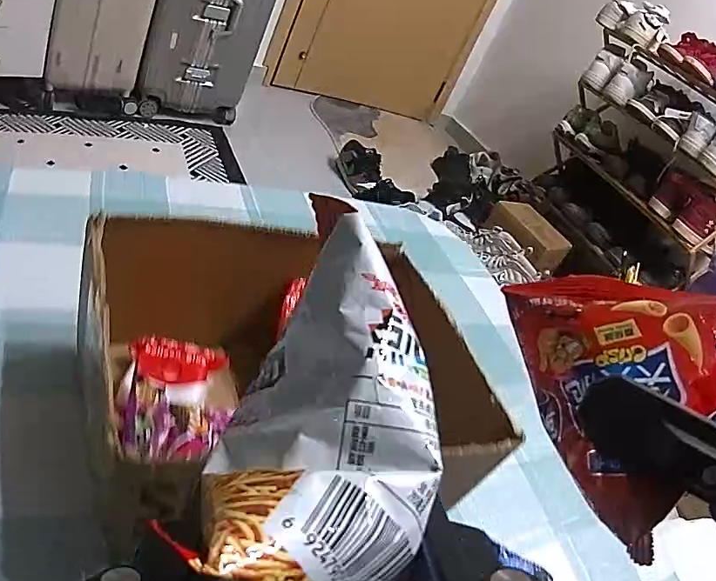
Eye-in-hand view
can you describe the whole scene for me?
snack packets are in and around an open cardboard box on a table with a light blue and white checked cover, with a silvery bag up close and a red bag off to the right. behind the table there are suitcases, a patterned rug and a closed wooden door. lots of shoes are piled on the floor and lined up on a rack by the wall.
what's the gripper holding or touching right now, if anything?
it looks like it's holding a silvery-white snack bag with a barcode and a clear window showing thin sticks.
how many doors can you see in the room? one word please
one
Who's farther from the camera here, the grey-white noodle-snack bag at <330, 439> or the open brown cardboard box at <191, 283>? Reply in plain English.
The farther one is the open brown cardboard box.
